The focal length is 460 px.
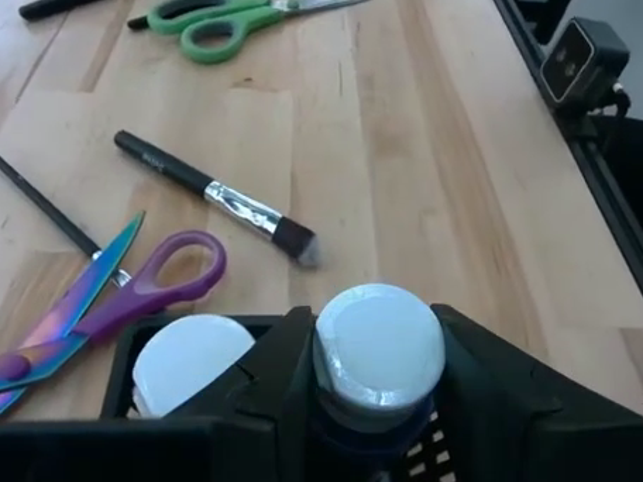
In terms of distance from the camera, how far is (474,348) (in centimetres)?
8.0

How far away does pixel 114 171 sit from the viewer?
0.26 meters

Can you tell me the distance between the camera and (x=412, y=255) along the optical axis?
0.24 meters

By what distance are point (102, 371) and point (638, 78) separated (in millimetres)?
2107

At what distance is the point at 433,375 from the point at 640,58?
2.27 meters

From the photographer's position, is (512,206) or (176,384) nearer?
(176,384)

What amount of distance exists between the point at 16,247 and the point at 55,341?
0.216 feet

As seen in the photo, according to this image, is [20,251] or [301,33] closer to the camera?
[20,251]

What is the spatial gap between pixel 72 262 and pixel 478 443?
0.21 m

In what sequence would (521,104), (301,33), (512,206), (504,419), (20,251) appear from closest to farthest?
(504,419) < (20,251) < (512,206) < (521,104) < (301,33)

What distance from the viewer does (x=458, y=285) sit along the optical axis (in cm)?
23.0

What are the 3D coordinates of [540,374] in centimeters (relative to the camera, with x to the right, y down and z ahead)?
(3.4, 2.1, 7.0)

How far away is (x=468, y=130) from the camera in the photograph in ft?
1.01

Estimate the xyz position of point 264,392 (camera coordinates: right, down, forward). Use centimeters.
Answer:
(-0.8, 2.2, 6.5)

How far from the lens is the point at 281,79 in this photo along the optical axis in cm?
32.5

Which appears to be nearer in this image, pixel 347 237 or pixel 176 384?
pixel 176 384

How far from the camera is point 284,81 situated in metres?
0.32

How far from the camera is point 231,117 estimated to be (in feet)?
0.97

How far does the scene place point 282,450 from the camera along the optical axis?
0.207 ft

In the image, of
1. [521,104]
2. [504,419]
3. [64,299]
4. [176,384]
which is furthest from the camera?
[521,104]

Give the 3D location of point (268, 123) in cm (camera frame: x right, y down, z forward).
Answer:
(-3.4, -7.6, 29.5)

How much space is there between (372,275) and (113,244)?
12.7cm

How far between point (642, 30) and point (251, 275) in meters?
2.44
